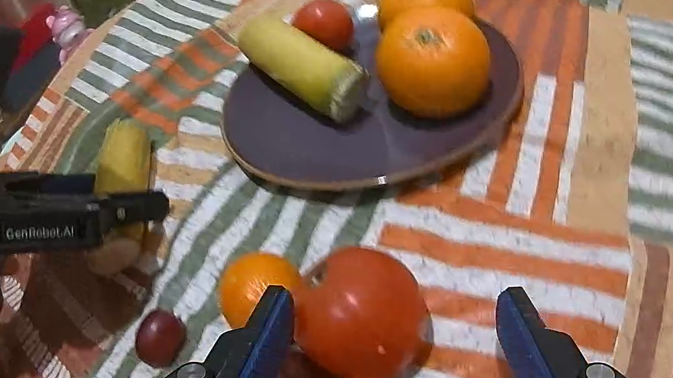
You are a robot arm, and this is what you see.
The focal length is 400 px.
Which half of the picture (right or left) would you mask so that the dark plum stays visible?

Right.

In this photo, which way should my eyes move to go from the large red tomato at column 363, row 316 to the dark plum, left or right?

Left.

If the dark plum were picked up and set down right beside the yellow squash, would it have moved mostly toward the camera or away from the camera?

Away from the camera.

If you moved straight from the lens to each object at the same pace, which trip, to the yellow squash or the large red tomato at column 363, row 316, would be slower?

The yellow squash.

